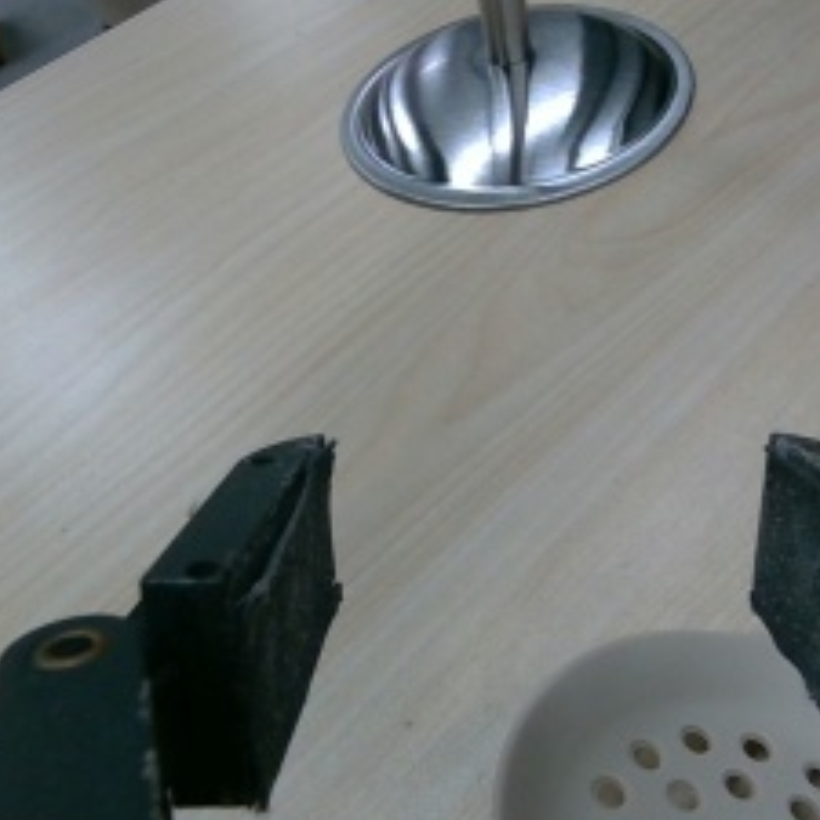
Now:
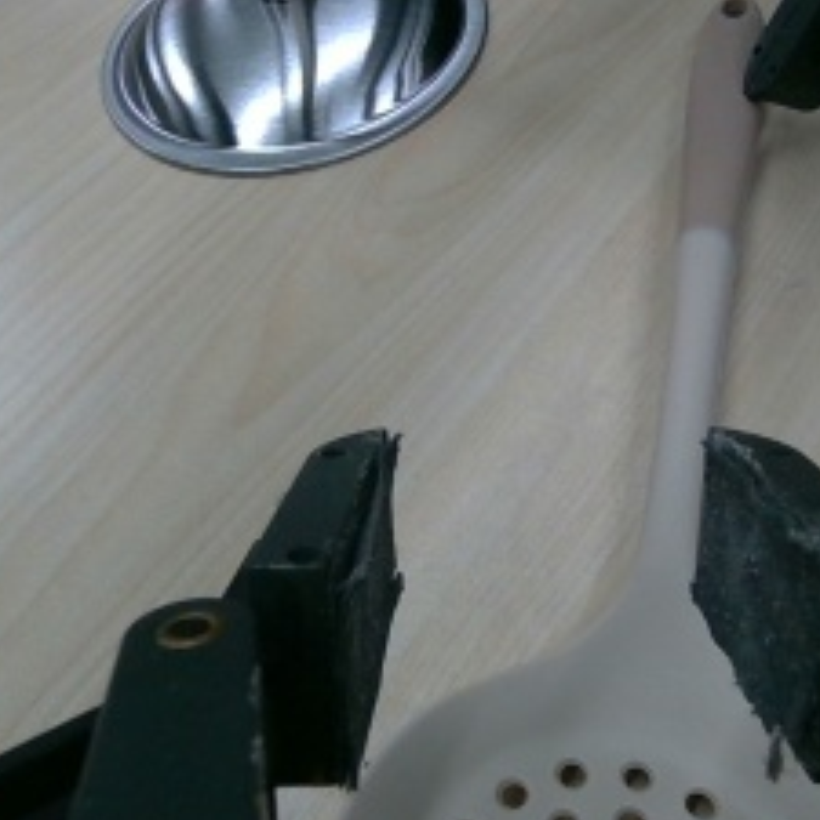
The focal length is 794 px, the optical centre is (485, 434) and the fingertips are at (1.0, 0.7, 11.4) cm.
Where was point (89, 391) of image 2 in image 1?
[315, 382]
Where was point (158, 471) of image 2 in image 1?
[373, 456]
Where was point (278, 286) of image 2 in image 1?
[489, 305]
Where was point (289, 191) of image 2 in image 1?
[503, 226]
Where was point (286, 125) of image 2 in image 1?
[494, 171]
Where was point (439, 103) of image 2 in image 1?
[645, 158]
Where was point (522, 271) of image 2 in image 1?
[722, 308]
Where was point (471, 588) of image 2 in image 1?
[665, 588]
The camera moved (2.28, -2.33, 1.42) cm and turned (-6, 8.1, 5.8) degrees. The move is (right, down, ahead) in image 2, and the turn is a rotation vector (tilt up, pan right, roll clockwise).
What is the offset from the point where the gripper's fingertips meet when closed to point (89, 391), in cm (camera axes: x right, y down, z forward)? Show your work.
Same point in image 1: (315, 382)
Lens distortion: small
With the camera's turn undone = (315, 382) rotated by (6, -8.1, -5.8) degrees = (181, 318)
Parallax in x = 181 − 89 = 92 px
Pixels from centre = 181 − 485 = -304 px
Depth = (focal length × move right − pixels from centre × move ahead) ÷ parallax = (794 × 2.28 − (-304) × 1.42) ÷ 92 = (1810.32 − (-431.68)) ÷ 92 = 2242 ÷ 92 = 24.4 cm
Right of the camera = (x − centre x) × depth ÷ focal length = (89 − 485) × 24.4 ÷ 794 = -12.2 cm
Down from the camera = (y − centre y) × depth ÷ focal length = (391 − 434) × 24.4 ÷ 794 = -1.3 cm
From the fingertips = (right, down, depth) − fingertips = (-12.2, -1.3, 24.4) − (1.0, 0.7, 11.4) = (-13.2, -2.0, 13.0) cm
Would the fingertips close on that exact spot? no
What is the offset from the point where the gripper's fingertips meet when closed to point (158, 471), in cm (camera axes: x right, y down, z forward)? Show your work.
Same point in image 1: (373, 456)
Lens distortion: small
With the camera's turn undone = (373, 456) rotated by (6, -8.1, -5.8) degrees = (254, 390)
Parallax in x = 254 − 158 = 96 px
Pixels from centre = 254 − 485 = -231 px
Depth = (focal length × move right − pixels from centre × move ahead) ÷ parallax = (794 × 2.28 − (-231) × 1.42) ÷ 96 = (1810.32 − (-328.02)) ÷ 96 = 2138.34 ÷ 96 = 22.3 cm
Right of the camera = (x − centre x) × depth ÷ focal length = (158 − 485) × 22.3 ÷ 794 = -9.2 cm
Down from the camera = (y − centre y) × depth ÷ focal length = (471 − 434) × 22.3 ÷ 794 = 1.0 cm
From the fingertips = (right, down, depth) − fingertips = (-9.2, 1.0, 22.3) − (1.0, 0.7, 11.4) = (-10.2, 0.3, 10.9) cm
Would the fingertips close on that exact spot? no
